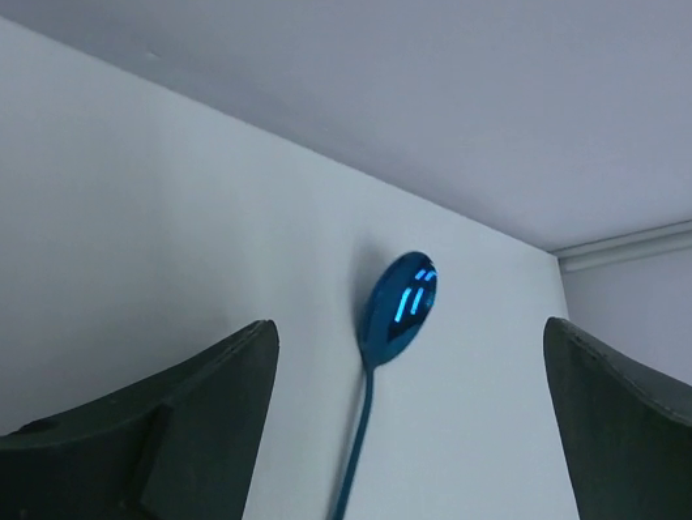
Q1. How much reach is still needed along the approach axis to get level with the spoon? A rough figure will do.
A1. 5 centimeters

